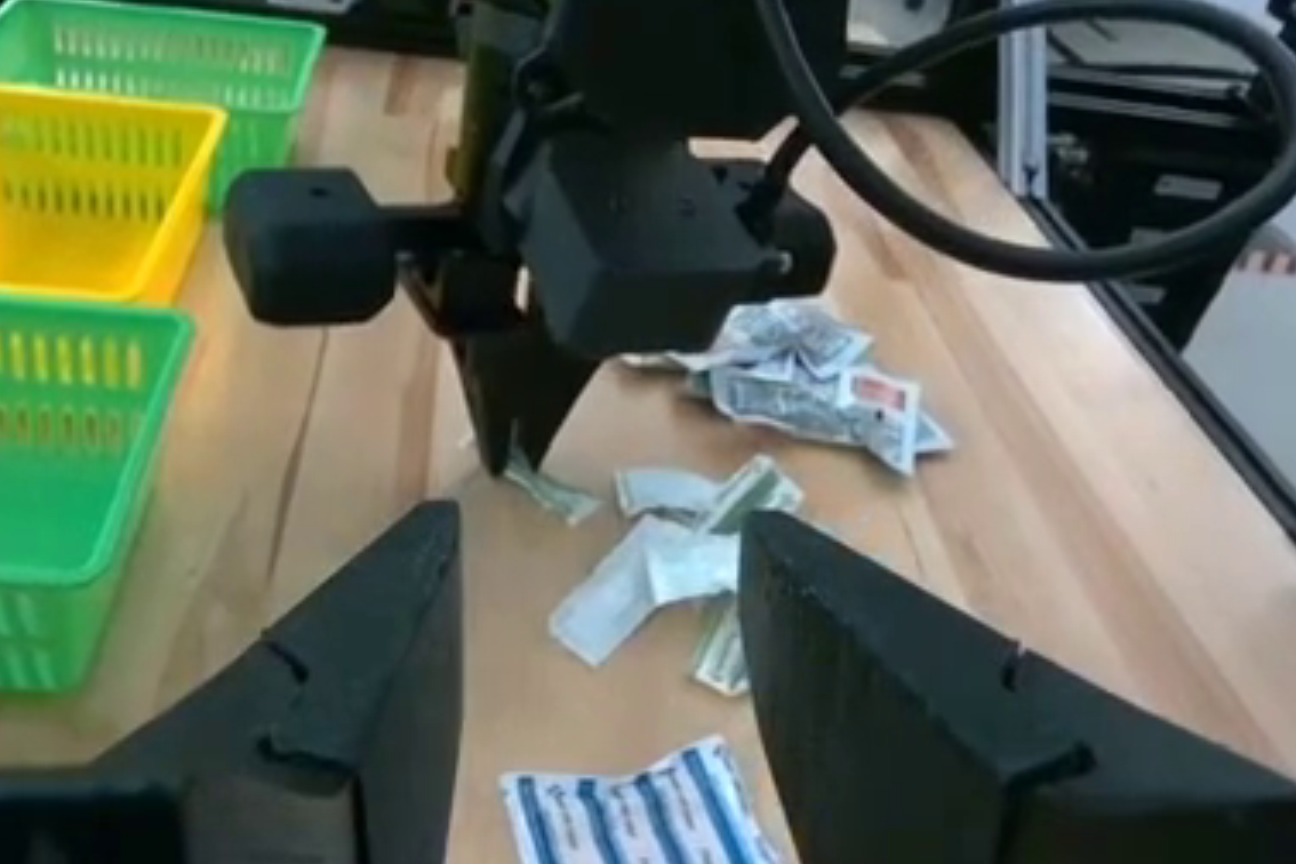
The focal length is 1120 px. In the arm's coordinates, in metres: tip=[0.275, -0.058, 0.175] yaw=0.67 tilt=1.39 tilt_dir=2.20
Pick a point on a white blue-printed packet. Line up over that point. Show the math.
White blue-printed packet: pixel (646, 848)
Spot straight below the gripper: below the picture
Offset right in the picture ≈ 0.050 m
Offset up in the picture ≈ 0.089 m
Picture right, in the arm's axes = (cos(yaw), sin(yaw)) = (cos(0.67), sin(0.67)) = (0.784, 0.621)
Picture up, in the arm's axes = (-sin(yaw), cos(yaw)) = (-0.621, 0.784)
Move = offset right * picture right + offset up * picture up = 0.050 * (0.784, 0.621) + 0.089 * (-0.621, 0.784) = (-0.016, 0.101) m
Goal = tip + move = (0.275, -0.058) + (-0.016, 0.101) = (0.259, 0.043) m
Length of the move = sqrt((-0.016)^2 + 0.101^2) = 0.102 m
Lined up before moving (within 0.02 m)? 0.102 >= 0.02, so no
